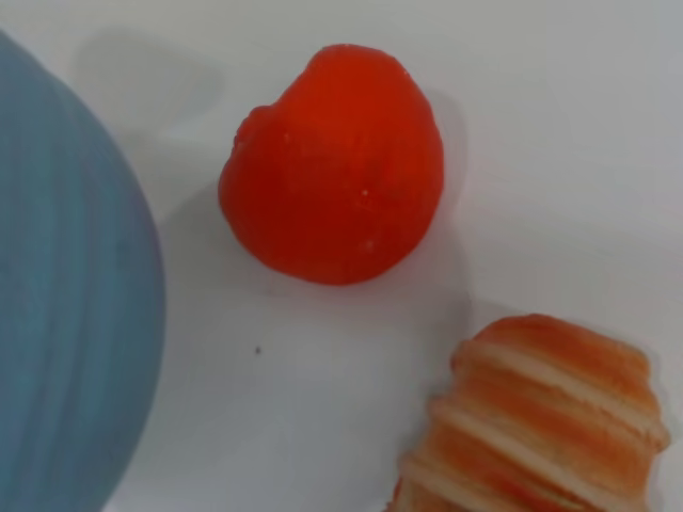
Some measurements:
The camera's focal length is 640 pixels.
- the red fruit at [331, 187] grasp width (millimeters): 84
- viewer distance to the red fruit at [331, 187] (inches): 8.3
